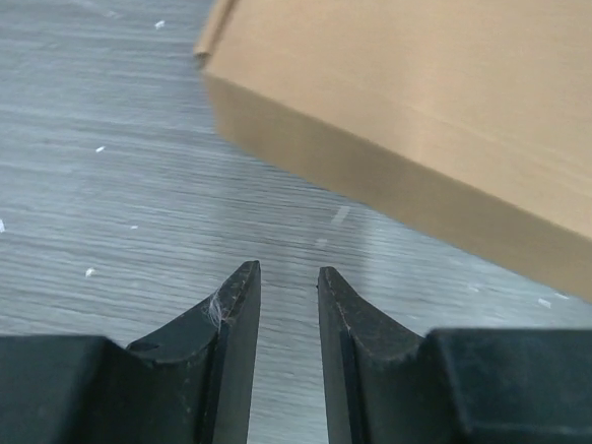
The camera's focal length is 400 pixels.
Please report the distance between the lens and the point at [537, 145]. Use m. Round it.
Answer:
Approx. 0.13 m
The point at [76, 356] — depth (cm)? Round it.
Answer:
Approx. 3 cm
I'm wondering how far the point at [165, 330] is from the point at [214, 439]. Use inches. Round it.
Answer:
Approx. 1 in
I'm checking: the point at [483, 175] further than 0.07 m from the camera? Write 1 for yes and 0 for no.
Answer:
1
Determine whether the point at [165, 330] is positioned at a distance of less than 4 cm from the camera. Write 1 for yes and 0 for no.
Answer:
0
